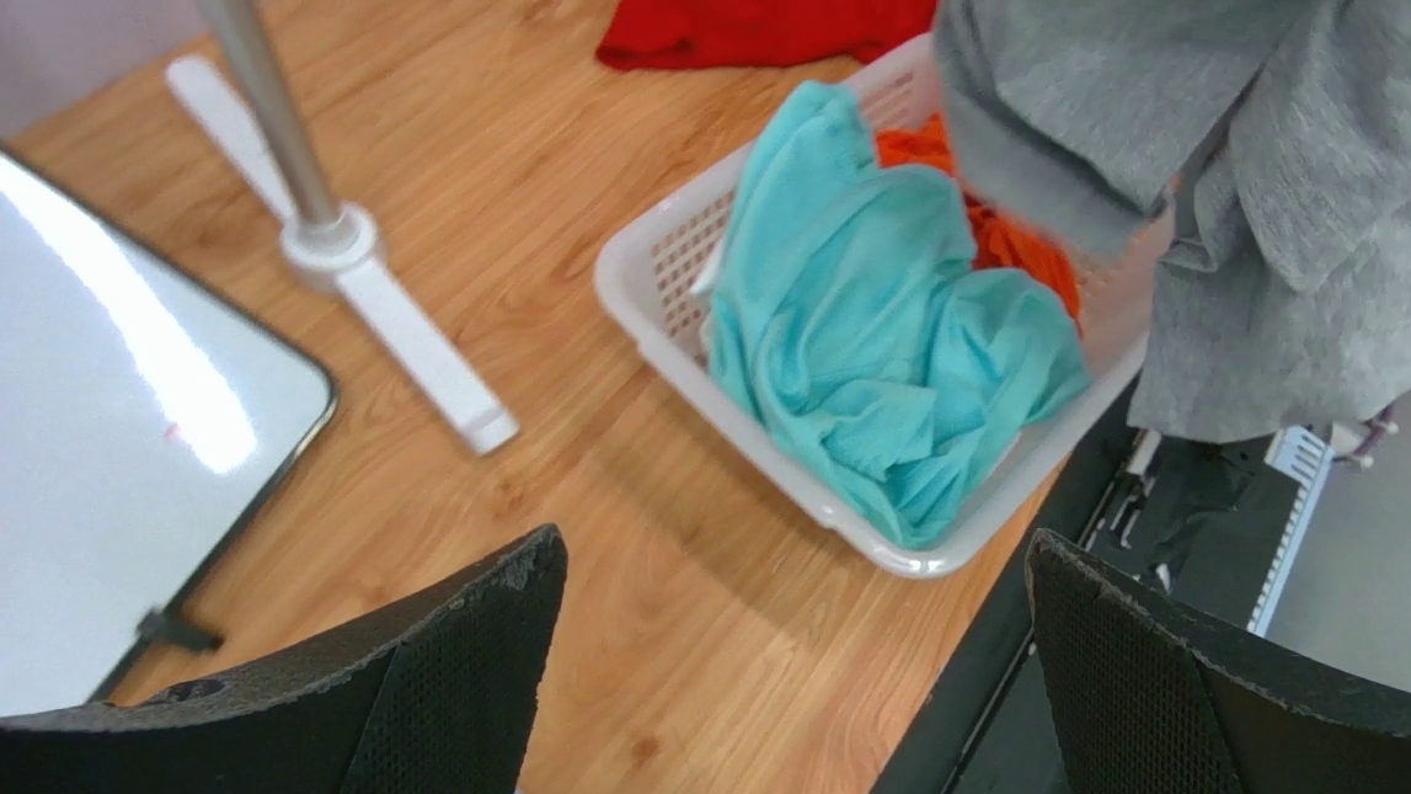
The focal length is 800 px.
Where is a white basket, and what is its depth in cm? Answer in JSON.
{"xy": [653, 254], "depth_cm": 47.2}
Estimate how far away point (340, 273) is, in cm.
50.6
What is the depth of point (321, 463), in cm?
47.6
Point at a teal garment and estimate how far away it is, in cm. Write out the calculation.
Position in the image: (893, 355)
Edge pixels: (736, 188), (1005, 450)
Apparent size = sqrt((1005 - 736)^2 + (450 - 188)^2) = 376 px
Actual size: about 22.1 cm
Distance from the camera = focal length * actual size / apparent size = 800 * 22.1 / 376 = 47.0 cm
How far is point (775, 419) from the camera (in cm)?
40.8
